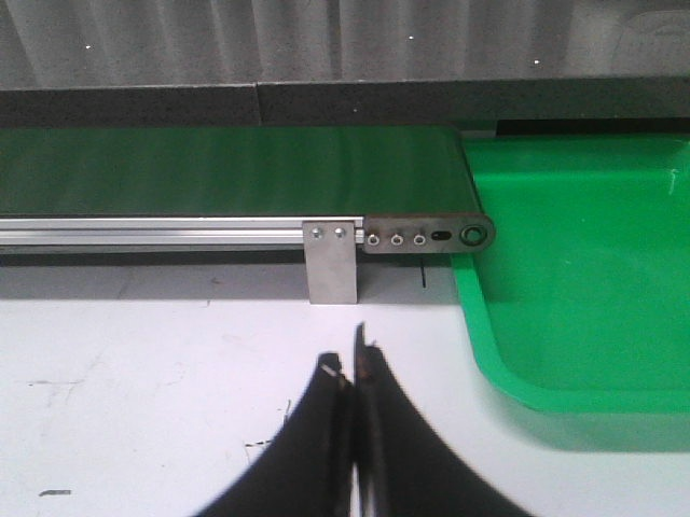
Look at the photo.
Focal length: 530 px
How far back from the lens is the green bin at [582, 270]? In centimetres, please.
38.7 cm
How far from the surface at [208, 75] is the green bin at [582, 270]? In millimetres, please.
373 mm
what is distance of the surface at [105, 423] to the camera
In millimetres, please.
293 mm
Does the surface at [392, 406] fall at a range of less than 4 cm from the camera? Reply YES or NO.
NO
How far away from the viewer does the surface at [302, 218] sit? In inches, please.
13.2 in
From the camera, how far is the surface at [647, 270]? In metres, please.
0.385 m
